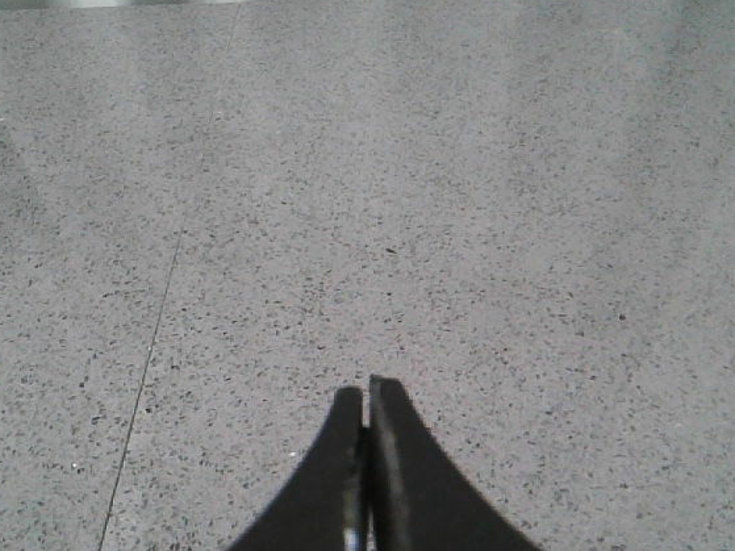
What is the direct line distance between the surface at (x=304, y=488) and the surface at (x=172, y=546)? Round it. Answer: 20 centimeters
Hey, which is nearer the camera, the surface at (x=308, y=255) or the surface at (x=337, y=121)? Answer: the surface at (x=308, y=255)
i need the depth for the surface at (x=11, y=537)
Round it. Answer: 26 centimeters
